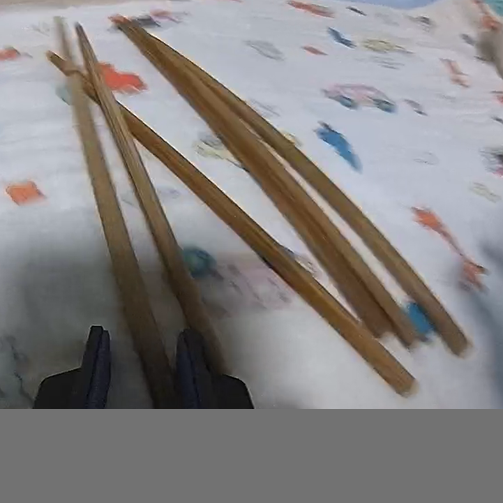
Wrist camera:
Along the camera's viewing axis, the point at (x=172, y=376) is 11.8 cm out.
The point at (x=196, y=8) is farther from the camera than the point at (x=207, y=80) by 7.6 cm.
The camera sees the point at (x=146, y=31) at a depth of 25.2 cm.
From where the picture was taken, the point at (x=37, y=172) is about 15.6 cm away.
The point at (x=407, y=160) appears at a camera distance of 23.3 cm.
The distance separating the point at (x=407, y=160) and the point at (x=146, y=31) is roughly 17.4 cm.
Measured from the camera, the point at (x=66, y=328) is 11.8 cm away.
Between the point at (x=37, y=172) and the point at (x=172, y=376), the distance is 9.8 cm.
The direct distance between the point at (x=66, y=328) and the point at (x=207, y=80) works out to 15.3 cm.
